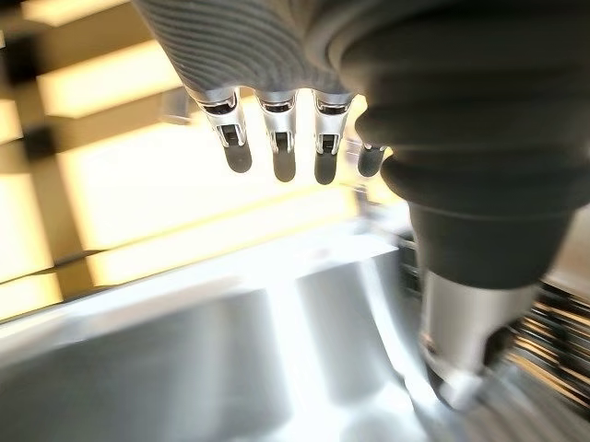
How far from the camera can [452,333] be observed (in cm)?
8.0

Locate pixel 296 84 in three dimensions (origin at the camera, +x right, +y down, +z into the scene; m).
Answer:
(-0.001, -0.052, 0.097)

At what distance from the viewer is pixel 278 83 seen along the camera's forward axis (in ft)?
0.32

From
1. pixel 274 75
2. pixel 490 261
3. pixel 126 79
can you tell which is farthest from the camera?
pixel 126 79

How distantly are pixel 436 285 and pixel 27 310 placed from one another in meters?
0.35

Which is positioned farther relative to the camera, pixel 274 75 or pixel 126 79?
pixel 126 79

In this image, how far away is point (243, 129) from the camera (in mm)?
151

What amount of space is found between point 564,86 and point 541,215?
0.02m

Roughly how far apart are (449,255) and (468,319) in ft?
0.06

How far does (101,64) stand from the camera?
0.804 feet

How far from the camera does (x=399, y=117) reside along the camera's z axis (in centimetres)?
5.7

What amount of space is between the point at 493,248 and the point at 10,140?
36.1 centimetres

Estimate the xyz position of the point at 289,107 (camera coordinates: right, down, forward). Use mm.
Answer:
(-5, -60, 132)

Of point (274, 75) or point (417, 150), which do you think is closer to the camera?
point (417, 150)

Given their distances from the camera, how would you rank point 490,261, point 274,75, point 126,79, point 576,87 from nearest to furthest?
point 576,87
point 490,261
point 274,75
point 126,79

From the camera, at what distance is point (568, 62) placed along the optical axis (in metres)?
0.04

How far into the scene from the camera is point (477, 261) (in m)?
0.07

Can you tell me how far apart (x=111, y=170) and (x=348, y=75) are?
10.21 inches

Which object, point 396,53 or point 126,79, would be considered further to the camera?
point 126,79

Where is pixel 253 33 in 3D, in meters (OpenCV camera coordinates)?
(-0.013, -0.056, 0.079)

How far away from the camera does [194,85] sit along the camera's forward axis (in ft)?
0.33

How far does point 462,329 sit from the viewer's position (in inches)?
3.07

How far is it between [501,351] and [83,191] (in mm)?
311
